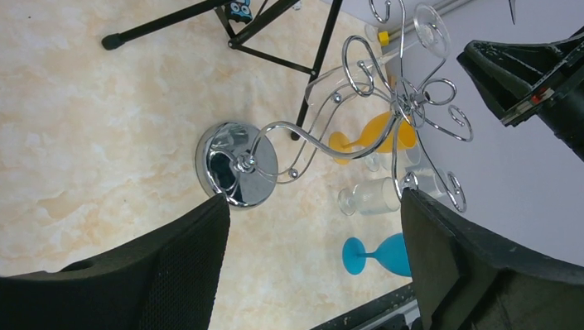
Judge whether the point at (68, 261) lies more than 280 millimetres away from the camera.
yes

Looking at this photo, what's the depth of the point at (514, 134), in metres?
0.81

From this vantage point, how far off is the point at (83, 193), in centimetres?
44

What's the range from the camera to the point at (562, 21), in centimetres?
74

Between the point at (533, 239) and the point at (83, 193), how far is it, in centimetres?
88

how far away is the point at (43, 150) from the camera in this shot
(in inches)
17

